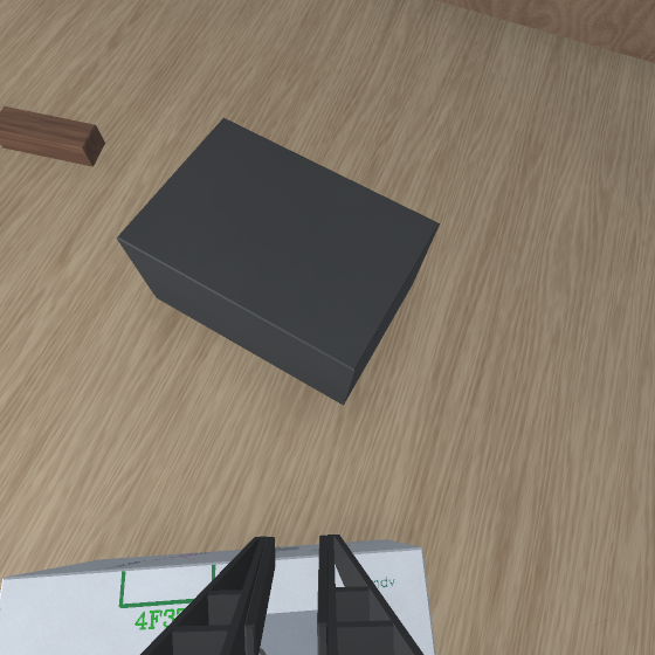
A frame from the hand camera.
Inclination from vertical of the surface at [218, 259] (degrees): 90
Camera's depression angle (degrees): 68
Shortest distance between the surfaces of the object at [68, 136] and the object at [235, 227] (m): 0.109
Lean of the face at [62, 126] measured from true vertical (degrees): 90
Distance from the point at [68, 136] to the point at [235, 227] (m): 0.187
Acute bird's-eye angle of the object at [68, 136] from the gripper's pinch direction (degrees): 14
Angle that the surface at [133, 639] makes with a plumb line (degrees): 90
